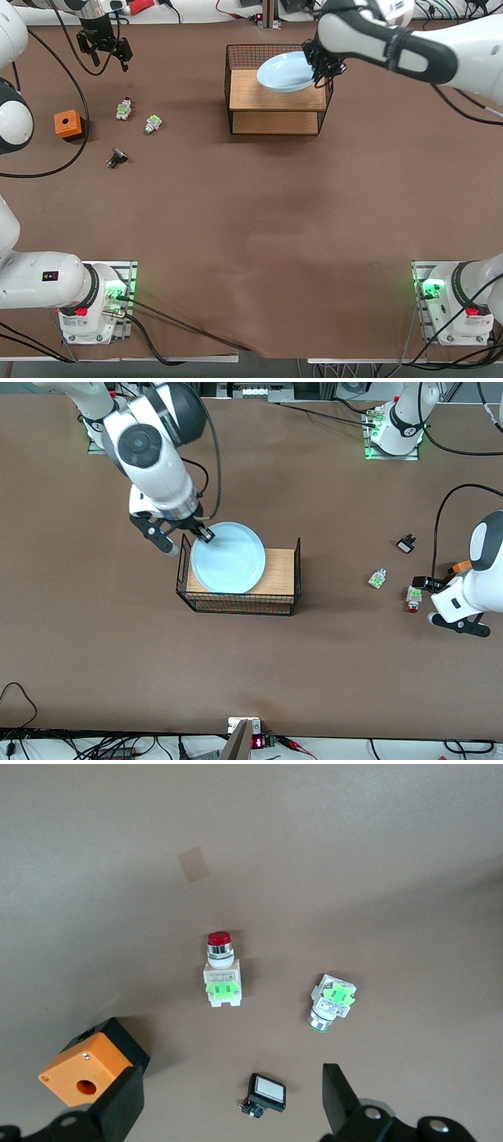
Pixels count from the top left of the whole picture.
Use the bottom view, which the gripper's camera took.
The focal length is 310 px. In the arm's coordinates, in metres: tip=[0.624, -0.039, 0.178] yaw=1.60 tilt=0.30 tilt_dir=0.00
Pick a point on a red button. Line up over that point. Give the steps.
Red button: at (220, 971)
Where the gripper would land: (246, 948)
Gap right in the picture ~ -0.025 m
Gap up in the picture ~ -0.014 m
Picture right, in the arm's axes = (cos(yaw), sin(yaw)) = (cos(1.60), sin(1.60)) = (-0.029, 1.000)
Picture up, in the arm's axes = (-sin(yaw), cos(yaw)) = (-1.000, -0.029)
Move = gap right * picture right + gap up * picture up = -0.025 * (-0.029, 1.000) + (-0.014) * (-1.000, -0.029) = (0.015, -0.025) m
Goal = tip + move = (0.624, -0.039) + (0.015, -0.025) = (0.639, -0.064) m
Length of the move = sqrt(0.015**2 + (-0.025)**2) = 0.029 m
Lined up already (within 0.02 m)? 0.029 >= 0.02, so no
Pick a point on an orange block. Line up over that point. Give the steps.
Orange block: at (82, 1071)
Where the gripper would land: (246, 948)
Gap right in the picture ~ -0.175 m
Gap up in the picture ~ -0.112 m
Picture right, in the arm's axes = (cos(yaw), sin(yaw)) = (cos(1.60), sin(1.60)) = (-0.029, 1.000)
Picture up, in the arm's axes = (-sin(yaw), cos(yaw)) = (-1.000, -0.029)
Move = gap right * picture right + gap up * picture up = -0.175 * (-0.029, 1.000) + (-0.112) * (-1.000, -0.029) = (0.117, -0.172) m
Goal = tip + move = (0.624, -0.039) + (0.117, -0.172) = (0.741, -0.211) m
Length of the move = sqrt(0.117**2 + (-0.172)**2) = 0.208 m
Lined up already (within 0.02 m)? 0.208 >= 0.02, so no
